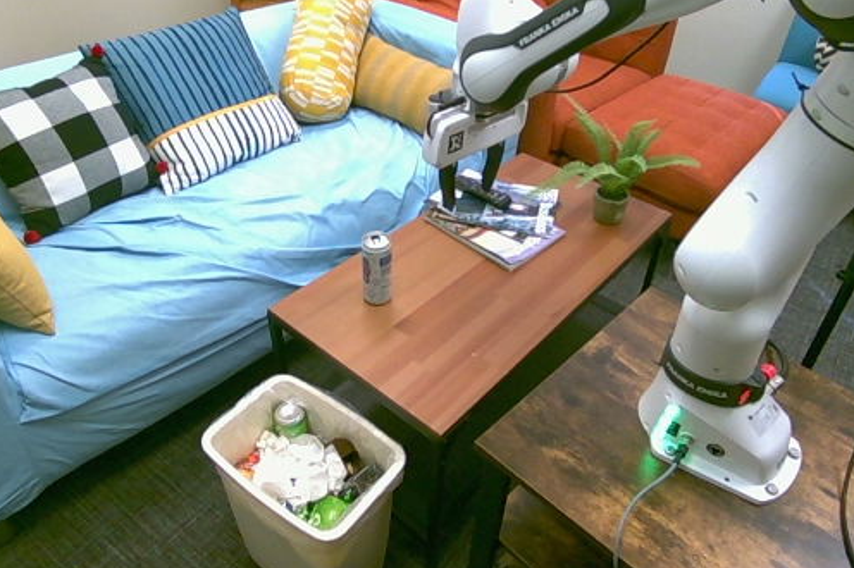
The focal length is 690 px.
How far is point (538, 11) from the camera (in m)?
0.903
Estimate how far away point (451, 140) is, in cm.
100.4
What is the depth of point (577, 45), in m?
0.761
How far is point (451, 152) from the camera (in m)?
1.013
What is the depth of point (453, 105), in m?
0.986
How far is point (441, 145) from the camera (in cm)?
98.9
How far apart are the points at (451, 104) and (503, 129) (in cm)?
12.7
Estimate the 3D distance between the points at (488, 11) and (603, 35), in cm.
21.0
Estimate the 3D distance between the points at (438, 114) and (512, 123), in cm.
16.1
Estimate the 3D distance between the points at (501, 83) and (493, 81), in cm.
1.1
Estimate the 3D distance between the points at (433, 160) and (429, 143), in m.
0.026
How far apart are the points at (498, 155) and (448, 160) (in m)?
0.130
